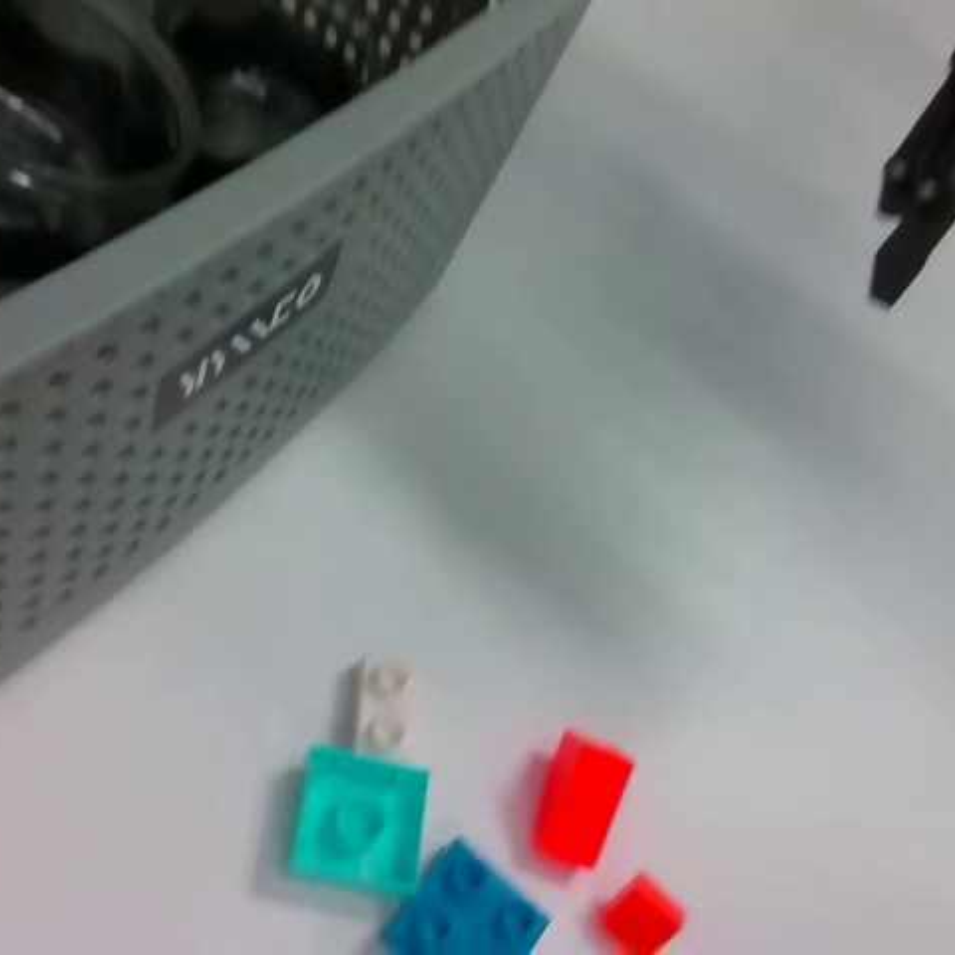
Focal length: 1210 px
<question>Find the depth of the red block near x=585, y=798. [meters]</question>
<answer>roughly 0.322 m</answer>
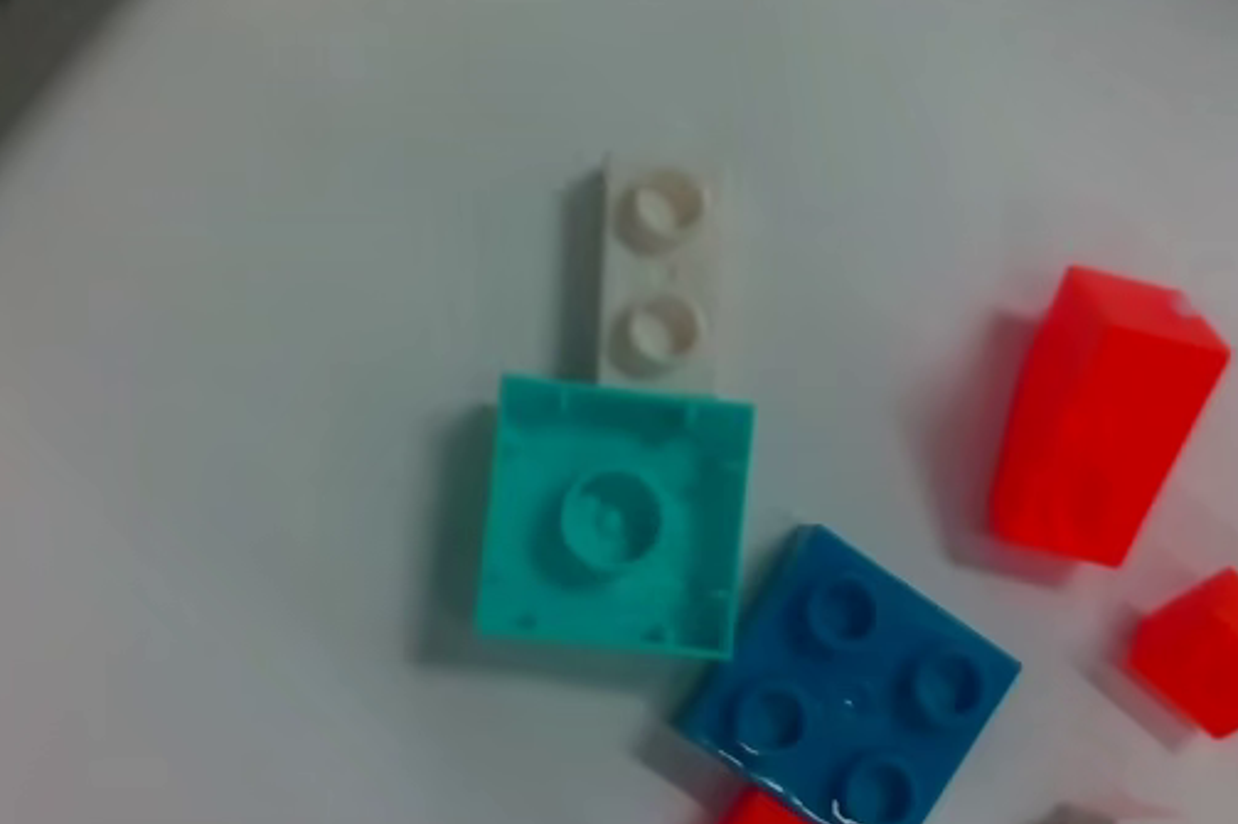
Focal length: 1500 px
<question>Find the depth of the blue block near x=847, y=692. [meters]</question>
<answer>roughly 0.186 m</answer>
